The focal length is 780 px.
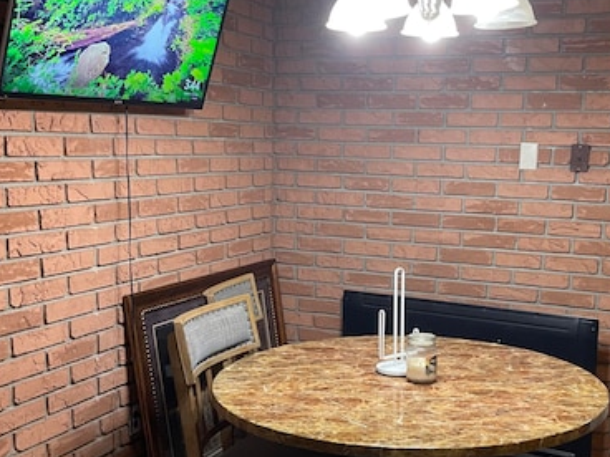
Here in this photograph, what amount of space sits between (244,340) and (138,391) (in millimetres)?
434

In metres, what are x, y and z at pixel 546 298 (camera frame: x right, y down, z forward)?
(1.00, 0.29, 3.16)

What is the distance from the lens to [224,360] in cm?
257

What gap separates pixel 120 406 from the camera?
279 centimetres

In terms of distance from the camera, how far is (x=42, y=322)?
245cm

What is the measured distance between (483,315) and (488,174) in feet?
1.95

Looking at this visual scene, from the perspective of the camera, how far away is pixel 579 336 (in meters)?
3.05

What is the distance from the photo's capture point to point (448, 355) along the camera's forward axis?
251 cm

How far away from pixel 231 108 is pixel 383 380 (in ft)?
5.05

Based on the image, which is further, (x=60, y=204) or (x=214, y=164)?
(x=214, y=164)

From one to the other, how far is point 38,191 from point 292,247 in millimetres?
1472

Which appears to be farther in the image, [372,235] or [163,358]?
[372,235]

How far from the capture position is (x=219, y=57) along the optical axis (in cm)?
323

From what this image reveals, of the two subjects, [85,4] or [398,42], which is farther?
[398,42]

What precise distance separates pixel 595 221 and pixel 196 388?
172cm

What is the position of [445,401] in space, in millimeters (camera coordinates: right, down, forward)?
(376, 465, 2045)

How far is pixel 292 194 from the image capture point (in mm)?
3652

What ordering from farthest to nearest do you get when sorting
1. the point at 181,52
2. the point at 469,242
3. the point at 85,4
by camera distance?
the point at 469,242 → the point at 181,52 → the point at 85,4

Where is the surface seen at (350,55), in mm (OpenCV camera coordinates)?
(204, -760, 3454)

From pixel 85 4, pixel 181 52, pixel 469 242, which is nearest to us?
pixel 85 4

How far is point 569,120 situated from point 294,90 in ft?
4.08

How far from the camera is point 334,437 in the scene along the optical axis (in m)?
1.79

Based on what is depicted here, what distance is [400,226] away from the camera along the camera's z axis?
3.43 metres
